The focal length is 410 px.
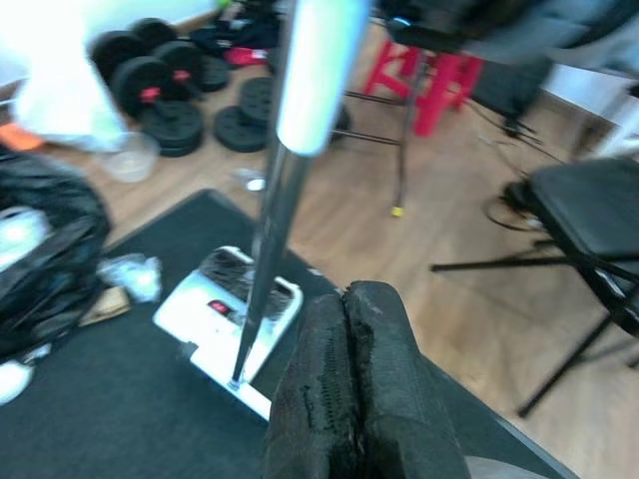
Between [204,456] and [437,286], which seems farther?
[437,286]

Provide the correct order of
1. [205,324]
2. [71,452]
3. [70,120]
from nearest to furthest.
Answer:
[71,452] < [205,324] < [70,120]

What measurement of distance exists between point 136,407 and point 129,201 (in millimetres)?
514

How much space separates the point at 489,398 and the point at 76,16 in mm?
1494

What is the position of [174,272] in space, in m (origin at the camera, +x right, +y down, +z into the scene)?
(-0.342, 0.084, 0.918)

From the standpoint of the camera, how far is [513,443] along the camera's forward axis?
87.3 cm

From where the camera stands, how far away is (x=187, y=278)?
0.891m

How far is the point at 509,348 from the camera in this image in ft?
3.324

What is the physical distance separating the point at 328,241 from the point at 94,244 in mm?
547

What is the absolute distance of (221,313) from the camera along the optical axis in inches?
34.06

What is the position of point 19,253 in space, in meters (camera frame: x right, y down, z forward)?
(-0.561, 0.033, 0.737)

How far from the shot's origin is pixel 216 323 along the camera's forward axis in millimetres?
850

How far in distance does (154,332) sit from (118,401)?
143 mm

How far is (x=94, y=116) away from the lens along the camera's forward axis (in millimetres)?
1038

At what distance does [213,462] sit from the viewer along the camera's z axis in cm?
71.4

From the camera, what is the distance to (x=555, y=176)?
887 mm

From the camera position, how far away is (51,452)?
0.683 metres

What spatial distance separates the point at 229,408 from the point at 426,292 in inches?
22.11

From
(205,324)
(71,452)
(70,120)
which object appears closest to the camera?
(71,452)

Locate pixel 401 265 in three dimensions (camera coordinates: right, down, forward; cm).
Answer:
(20.7, 8.0, 108.7)

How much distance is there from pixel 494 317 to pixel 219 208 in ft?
2.549

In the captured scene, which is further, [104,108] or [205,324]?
[104,108]

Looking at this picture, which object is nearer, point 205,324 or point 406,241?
point 205,324
